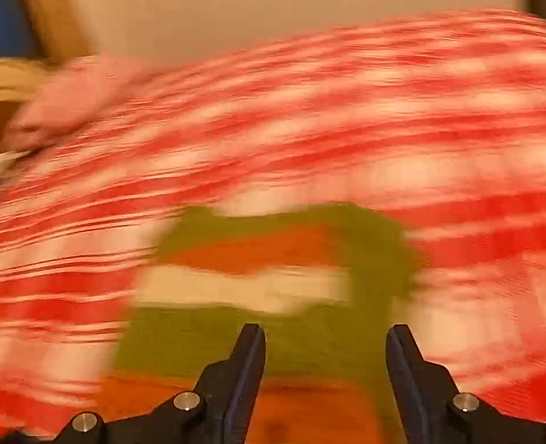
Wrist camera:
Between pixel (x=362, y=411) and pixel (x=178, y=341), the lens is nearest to pixel (x=362, y=411).
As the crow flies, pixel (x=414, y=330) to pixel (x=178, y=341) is 5.9 in.
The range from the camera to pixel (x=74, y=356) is 11.1 in.
